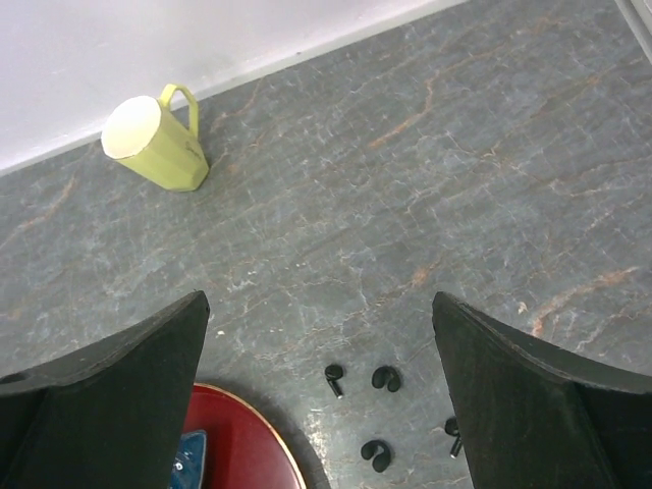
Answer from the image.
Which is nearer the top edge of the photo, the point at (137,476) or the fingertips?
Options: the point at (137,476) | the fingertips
the fingertips

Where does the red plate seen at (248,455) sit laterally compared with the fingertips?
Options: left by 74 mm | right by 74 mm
left by 74 mm

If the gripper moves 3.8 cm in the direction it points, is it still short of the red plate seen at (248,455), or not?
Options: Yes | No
No

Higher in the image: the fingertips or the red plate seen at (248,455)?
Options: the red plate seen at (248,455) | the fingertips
the fingertips

